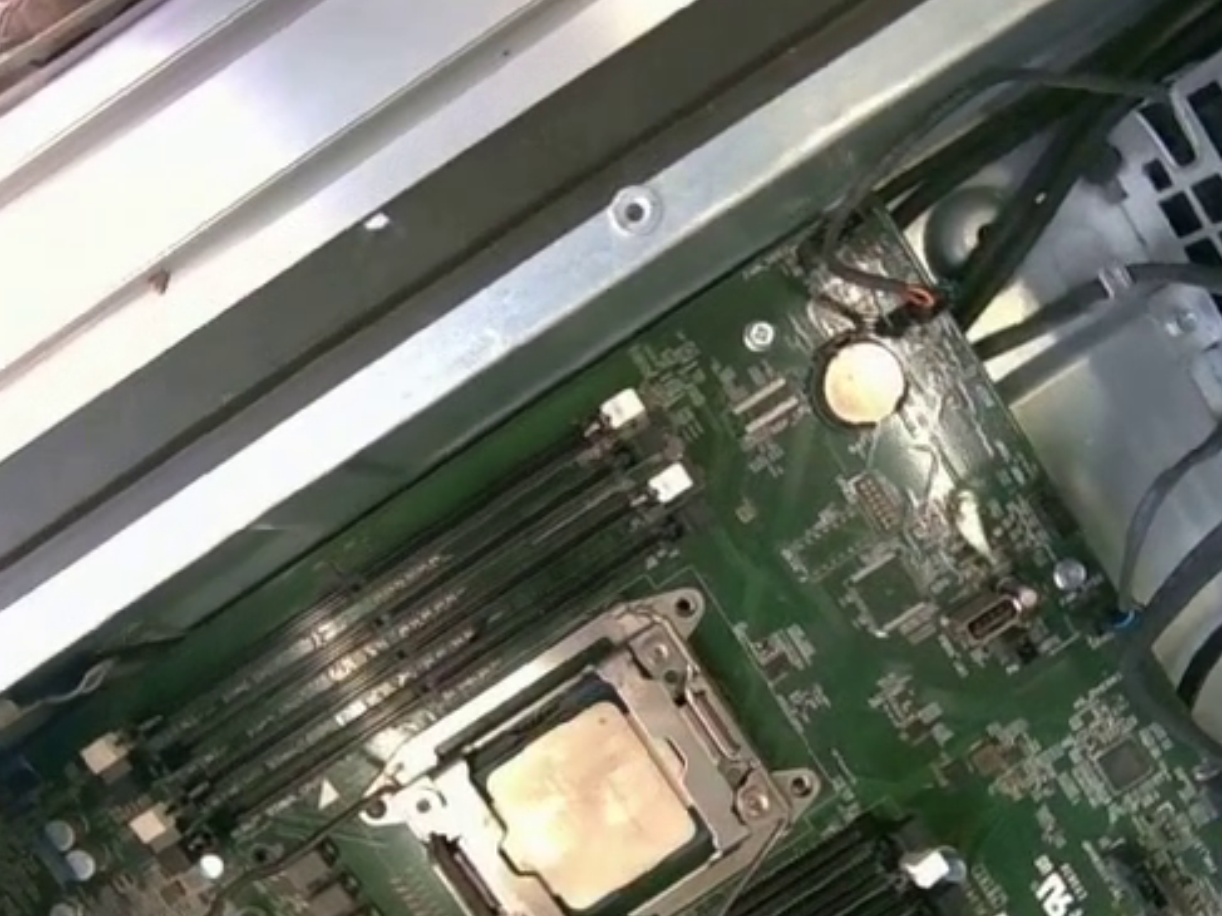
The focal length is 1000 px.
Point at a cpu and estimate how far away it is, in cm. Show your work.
Pixel: (595, 809)
Edge pixels: (534, 739), (633, 881)
Size in the image = √((633 - 534)² + (881 - 739)²) = 173 px
Real size ≈ 4.5 cm
Distance = focal length × real size / size in the image = 1000 × 4.5 / 173 = 26.0 cm
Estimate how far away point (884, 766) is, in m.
0.261
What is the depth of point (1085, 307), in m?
0.267
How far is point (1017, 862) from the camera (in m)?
0.265
